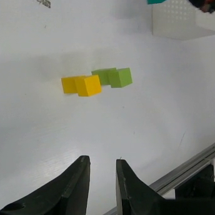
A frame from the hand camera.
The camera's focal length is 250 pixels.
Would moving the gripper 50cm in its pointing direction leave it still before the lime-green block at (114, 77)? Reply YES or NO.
NO
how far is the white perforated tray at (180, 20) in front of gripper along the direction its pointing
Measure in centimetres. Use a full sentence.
Moving straight along its axis, the tool tip reaches the level of the white perforated tray at (180, 20) after 37.7cm.
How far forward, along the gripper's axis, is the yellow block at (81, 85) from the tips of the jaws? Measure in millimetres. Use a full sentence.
The forward offset of the yellow block at (81, 85) from the gripper's fingertips along the gripper's pointing direction is 188mm.
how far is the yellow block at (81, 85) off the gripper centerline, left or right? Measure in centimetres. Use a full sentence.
Taken left-right from the claw, the yellow block at (81, 85) is located 3.7cm to the left.
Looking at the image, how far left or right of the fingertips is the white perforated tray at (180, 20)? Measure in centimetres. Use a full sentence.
The horizontal offset in the image from the tool tip to the white perforated tray at (180, 20) is 13.3cm to the right.
